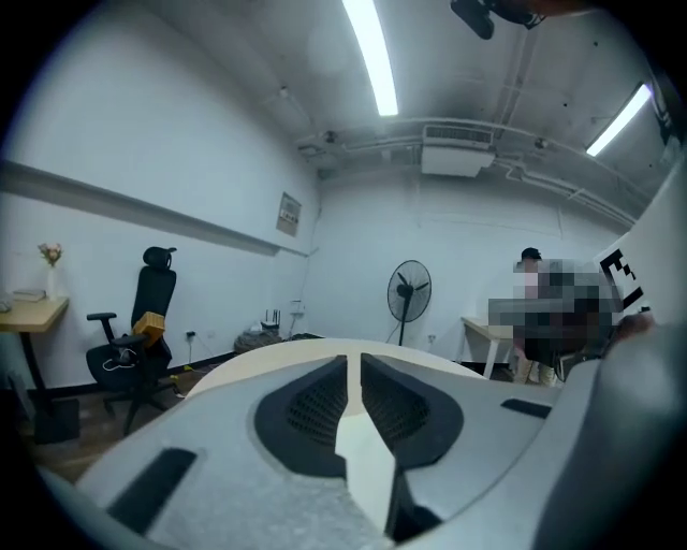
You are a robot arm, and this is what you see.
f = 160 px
* **the point at (217, 316) camera range (m):** 1.4
* **nearer of the point at (397, 326) and the point at (333, 202):** point at (397, 326)
* **viewer distance to the point at (351, 289) (m):** 2.5
* **less depth (the point at (291, 203) vs the point at (364, 231)):** point at (291, 203)
* **Euclidean the point at (355, 327)–the point at (333, 202) (m):** 2.2
* **Distance (the point at (397, 326), the point at (217, 316)) (m):** 2.3
* **estimated depth of the point at (355, 327) (m):** 2.5
